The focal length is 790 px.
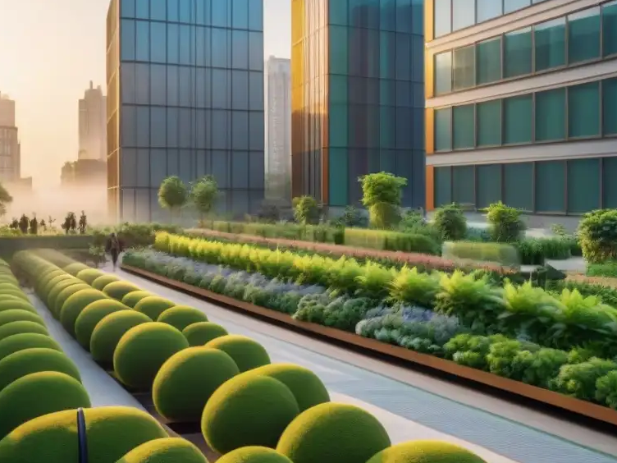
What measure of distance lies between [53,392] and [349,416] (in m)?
3.03

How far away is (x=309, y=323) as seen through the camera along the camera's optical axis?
17548 mm

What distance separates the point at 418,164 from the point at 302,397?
187ft

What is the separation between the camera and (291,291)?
770 inches

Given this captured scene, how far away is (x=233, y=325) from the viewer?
19170mm

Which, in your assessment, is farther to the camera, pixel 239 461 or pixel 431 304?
pixel 431 304

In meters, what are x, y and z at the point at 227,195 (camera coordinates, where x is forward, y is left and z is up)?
(73.31, 7.53, 3.33)

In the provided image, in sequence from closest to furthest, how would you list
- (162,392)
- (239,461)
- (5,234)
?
(239,461) < (162,392) < (5,234)

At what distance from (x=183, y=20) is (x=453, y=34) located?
3890 cm

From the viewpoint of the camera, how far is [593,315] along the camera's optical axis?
1123 cm

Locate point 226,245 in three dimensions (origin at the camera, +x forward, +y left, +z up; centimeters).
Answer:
(2677, 277, -49)

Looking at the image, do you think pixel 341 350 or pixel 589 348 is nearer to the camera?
pixel 589 348

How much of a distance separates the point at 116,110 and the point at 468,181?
147 ft

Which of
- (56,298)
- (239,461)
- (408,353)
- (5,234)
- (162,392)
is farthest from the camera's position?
(5,234)

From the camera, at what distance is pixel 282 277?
69.9 ft

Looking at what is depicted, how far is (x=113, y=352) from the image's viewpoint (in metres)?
13.2

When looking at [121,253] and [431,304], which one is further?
[121,253]

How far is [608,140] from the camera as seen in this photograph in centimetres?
3047

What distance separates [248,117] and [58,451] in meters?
69.9

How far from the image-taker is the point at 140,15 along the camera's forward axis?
233ft

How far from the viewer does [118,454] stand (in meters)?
6.63

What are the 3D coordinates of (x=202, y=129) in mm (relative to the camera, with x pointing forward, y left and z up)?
(72838, 9843, 9465)

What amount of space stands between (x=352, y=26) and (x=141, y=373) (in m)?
52.3
